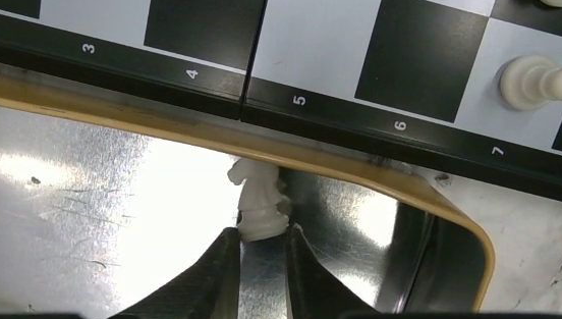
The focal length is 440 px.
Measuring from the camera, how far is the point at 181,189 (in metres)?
0.154

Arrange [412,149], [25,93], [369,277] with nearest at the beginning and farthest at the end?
[25,93] → [412,149] → [369,277]

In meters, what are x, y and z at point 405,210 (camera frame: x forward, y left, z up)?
(0.153, -0.044, -0.018)

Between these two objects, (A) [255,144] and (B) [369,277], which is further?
(B) [369,277]

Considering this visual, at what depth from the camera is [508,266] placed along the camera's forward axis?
0.522 feet

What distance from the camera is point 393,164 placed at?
151 millimetres

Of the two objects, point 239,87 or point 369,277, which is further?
point 369,277

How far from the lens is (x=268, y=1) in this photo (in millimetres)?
129

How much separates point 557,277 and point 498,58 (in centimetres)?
8.8

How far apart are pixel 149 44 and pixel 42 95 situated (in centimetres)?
3.3

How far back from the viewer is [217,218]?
15.5 centimetres

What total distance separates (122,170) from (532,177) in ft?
0.442

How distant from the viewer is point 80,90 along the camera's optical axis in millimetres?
146

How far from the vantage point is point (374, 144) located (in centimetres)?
13.6

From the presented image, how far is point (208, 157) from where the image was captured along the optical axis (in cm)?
15.1

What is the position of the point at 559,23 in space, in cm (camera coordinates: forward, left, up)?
(12.7, -8.0, 3.9)

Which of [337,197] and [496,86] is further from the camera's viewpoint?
[337,197]

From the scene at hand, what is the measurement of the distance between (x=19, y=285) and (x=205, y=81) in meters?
0.108

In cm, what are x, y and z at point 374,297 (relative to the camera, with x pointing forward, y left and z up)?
(16.0, -3.4, -5.1)

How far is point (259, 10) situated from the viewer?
0.424 feet

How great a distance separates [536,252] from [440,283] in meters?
0.043

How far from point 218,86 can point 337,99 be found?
1.42 inches

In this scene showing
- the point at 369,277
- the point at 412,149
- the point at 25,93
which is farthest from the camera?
the point at 369,277
